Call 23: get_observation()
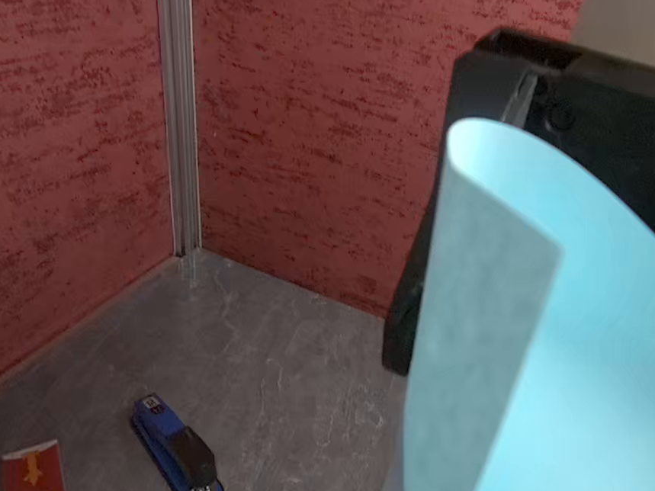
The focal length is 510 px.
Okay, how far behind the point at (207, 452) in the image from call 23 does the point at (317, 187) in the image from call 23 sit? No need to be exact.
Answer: 29cm behind.
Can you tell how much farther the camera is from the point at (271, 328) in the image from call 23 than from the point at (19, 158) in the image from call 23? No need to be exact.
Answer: That's about 14cm.
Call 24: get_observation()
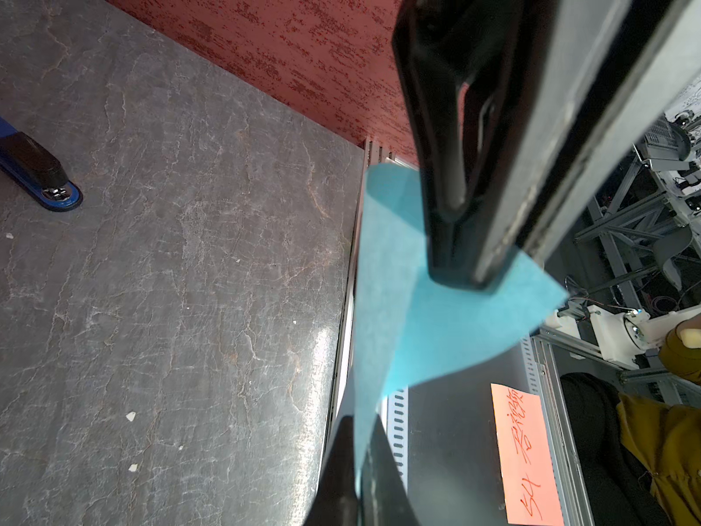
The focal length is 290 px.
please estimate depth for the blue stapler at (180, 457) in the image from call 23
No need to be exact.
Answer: Somewhere near 55cm.
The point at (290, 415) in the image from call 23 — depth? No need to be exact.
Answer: It's 67cm away.
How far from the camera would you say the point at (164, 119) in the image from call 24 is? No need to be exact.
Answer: About 51cm from the camera.
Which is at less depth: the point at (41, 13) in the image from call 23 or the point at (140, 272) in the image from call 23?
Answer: The point at (41, 13) in the image from call 23 is closer.
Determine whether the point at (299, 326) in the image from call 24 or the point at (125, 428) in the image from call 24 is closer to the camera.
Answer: The point at (125, 428) in the image from call 24 sits closer.
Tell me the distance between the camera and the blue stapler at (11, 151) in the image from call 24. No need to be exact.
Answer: Maybe 35cm.
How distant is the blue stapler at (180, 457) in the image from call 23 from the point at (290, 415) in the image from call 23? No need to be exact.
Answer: Close to 16cm.
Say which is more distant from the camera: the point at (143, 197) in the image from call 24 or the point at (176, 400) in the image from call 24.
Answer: Farther: the point at (143, 197) in the image from call 24
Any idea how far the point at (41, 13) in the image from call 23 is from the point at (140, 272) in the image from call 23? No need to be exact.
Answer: They're about 39cm apart.
